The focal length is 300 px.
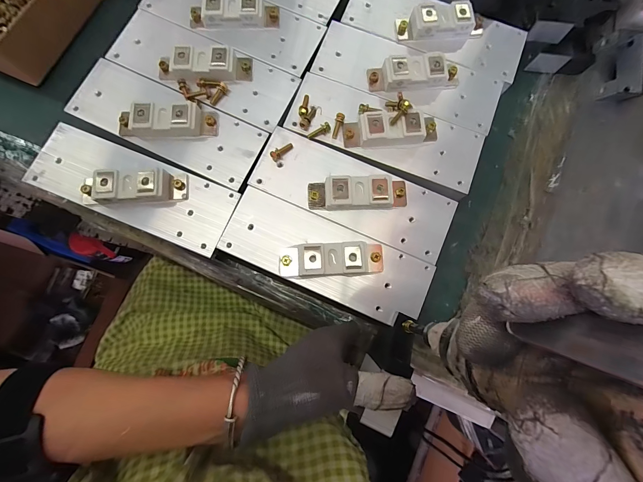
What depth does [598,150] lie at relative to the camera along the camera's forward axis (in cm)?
34.1

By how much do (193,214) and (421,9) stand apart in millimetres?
297

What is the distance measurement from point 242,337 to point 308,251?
199mm

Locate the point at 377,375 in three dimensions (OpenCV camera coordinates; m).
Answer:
(0.039, 0.094, 0.207)

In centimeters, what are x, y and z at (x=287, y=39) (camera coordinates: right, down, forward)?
(-3.5, -20.8, 30.5)

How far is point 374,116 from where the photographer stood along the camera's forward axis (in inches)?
10.72

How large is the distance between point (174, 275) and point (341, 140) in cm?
34.0

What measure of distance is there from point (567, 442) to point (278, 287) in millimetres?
253

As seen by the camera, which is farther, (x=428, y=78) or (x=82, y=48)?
(x=82, y=48)

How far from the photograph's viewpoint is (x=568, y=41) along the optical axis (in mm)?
336

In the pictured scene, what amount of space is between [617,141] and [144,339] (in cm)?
62.1

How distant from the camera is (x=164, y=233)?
26.6 cm

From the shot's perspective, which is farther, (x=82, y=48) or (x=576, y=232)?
(x=82, y=48)

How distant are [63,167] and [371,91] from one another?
30.3 cm

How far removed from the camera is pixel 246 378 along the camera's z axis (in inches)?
8.17

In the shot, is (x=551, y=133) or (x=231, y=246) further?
(x=551, y=133)

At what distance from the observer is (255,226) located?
0.27 metres

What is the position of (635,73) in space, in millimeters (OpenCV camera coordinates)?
(357, -191, 337)

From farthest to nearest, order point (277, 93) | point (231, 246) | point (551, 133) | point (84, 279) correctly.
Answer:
point (84, 279)
point (551, 133)
point (277, 93)
point (231, 246)

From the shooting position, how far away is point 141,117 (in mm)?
266

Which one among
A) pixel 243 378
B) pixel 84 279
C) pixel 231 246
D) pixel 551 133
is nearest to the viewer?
pixel 243 378

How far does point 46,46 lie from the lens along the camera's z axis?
0.33m

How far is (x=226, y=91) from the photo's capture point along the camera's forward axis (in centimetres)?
29.2
